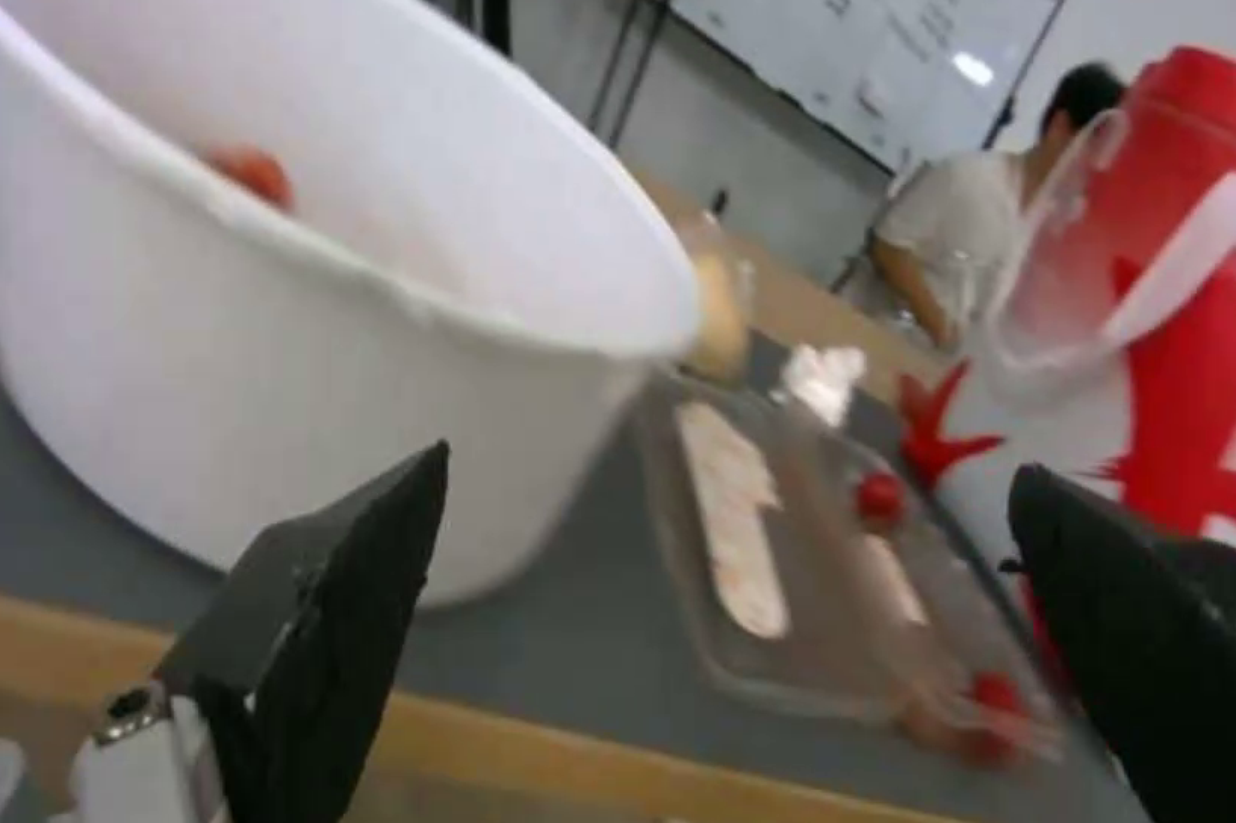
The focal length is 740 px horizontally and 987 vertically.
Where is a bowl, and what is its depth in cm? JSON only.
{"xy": [291, 277], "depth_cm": 16.8}
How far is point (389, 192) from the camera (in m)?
0.34
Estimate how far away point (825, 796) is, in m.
0.30
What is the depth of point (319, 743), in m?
0.09
